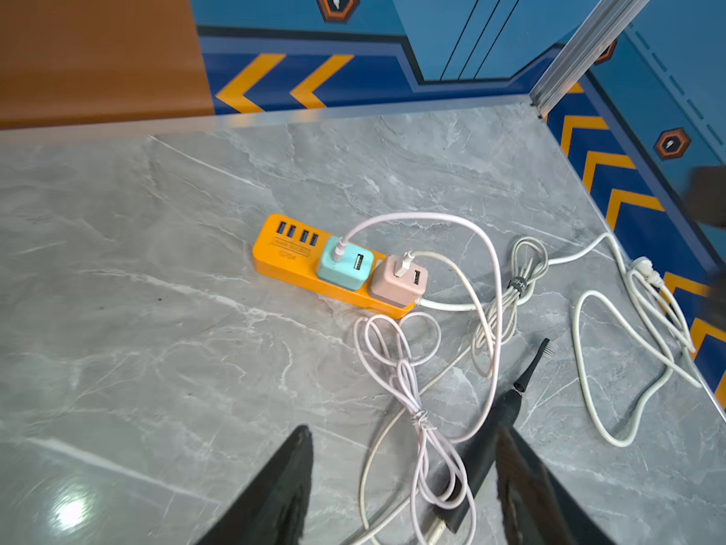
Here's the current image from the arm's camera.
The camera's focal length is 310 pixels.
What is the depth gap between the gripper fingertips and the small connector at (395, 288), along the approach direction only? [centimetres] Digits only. 16.4
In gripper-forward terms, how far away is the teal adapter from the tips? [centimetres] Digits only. 15.8
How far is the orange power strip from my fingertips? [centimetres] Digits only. 22.7
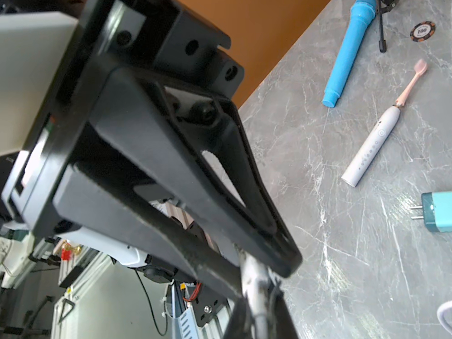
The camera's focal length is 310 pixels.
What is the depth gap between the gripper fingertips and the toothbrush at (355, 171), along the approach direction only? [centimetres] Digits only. 33.7
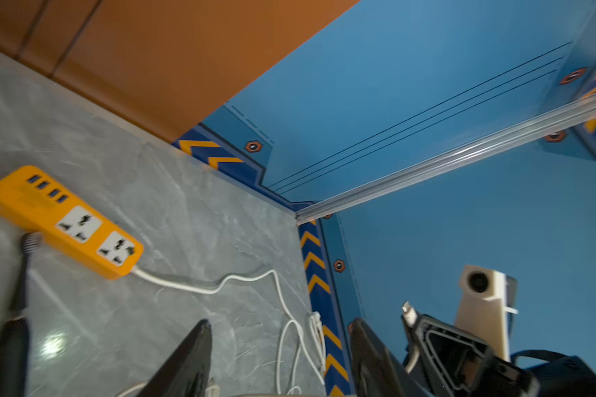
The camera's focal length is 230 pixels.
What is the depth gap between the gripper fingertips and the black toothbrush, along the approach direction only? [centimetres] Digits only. 6.7
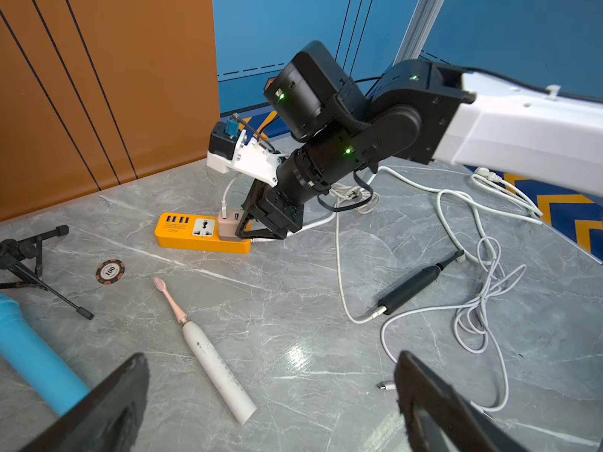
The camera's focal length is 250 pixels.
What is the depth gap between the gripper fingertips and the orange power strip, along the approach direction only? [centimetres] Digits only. 30.5
